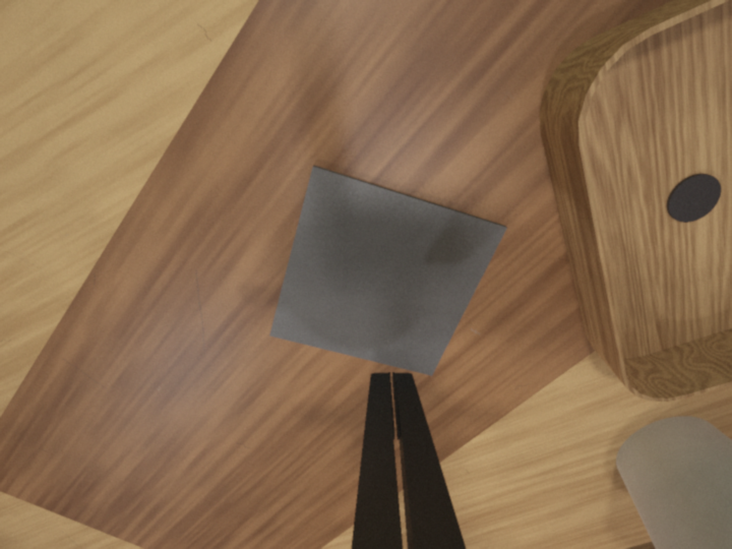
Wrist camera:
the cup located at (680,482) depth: 20 centimetres.
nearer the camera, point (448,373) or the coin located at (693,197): The coin located at (693,197).
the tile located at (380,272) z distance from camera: 18 centimetres.
